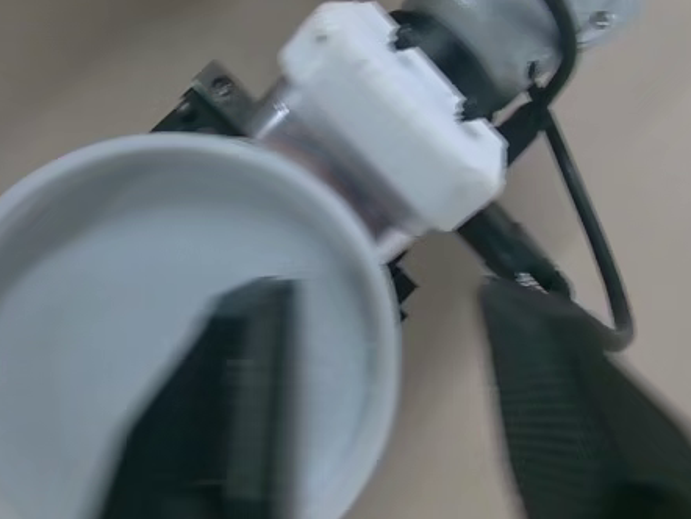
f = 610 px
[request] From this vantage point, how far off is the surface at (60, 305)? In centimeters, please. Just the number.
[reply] 9.2
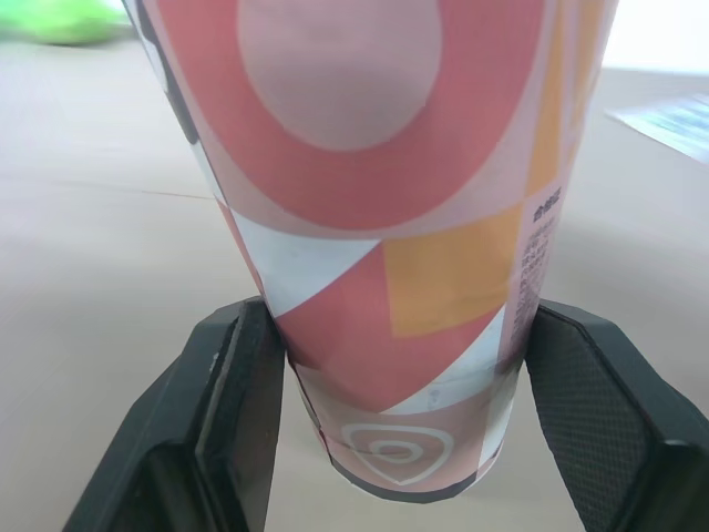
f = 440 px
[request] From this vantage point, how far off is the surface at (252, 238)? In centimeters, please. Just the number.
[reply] 6.4
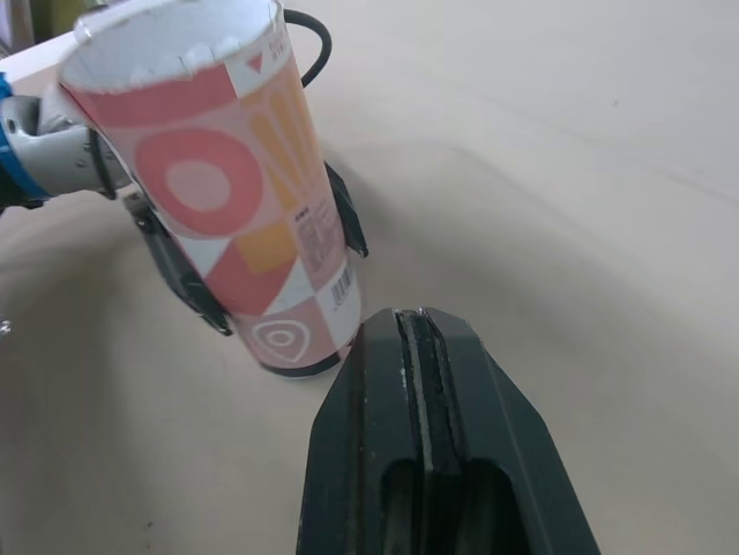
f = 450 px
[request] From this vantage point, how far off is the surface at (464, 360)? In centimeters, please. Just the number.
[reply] 7.0
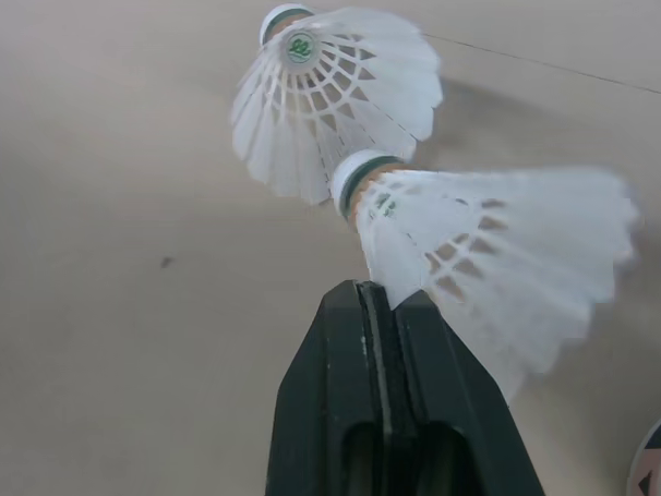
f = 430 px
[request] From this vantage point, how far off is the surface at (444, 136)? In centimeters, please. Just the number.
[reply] 15.8
